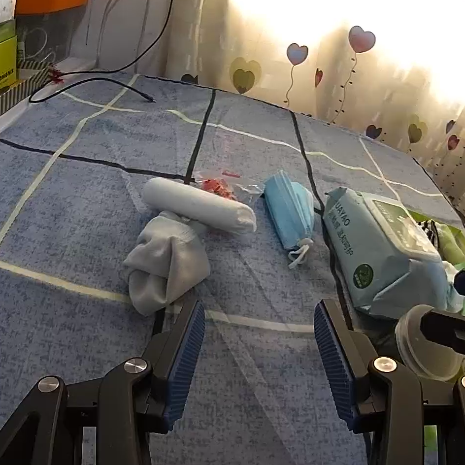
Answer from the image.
By my estimate, the blue face mask is 30.7 centimeters from the camera.
A gripper closing on the blue face mask needs an opening of about 4.5 centimeters.
The white roll at column 164, row 194 measures 2.5 centimeters across.
In camera coordinates, the white roll at column 164, row 194 has a depth of 25.0 centimeters.
